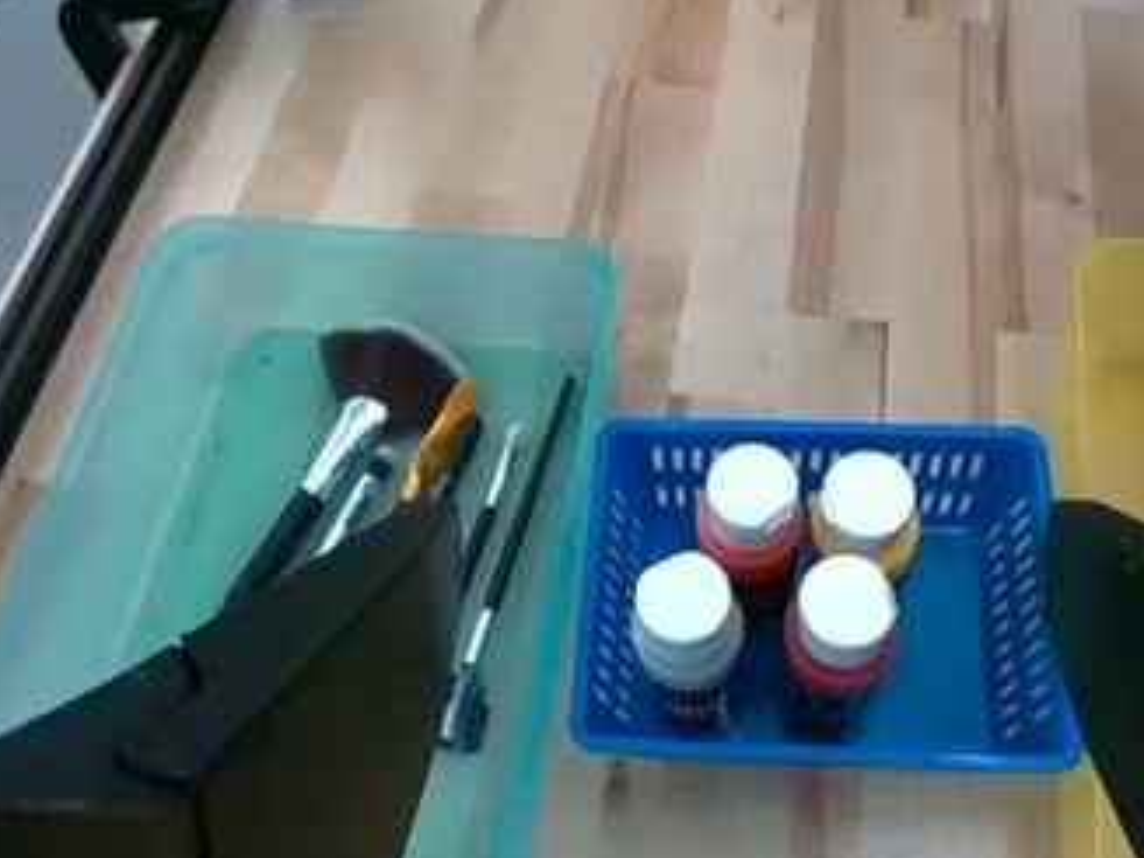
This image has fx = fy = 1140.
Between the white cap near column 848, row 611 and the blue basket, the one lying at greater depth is the blue basket.
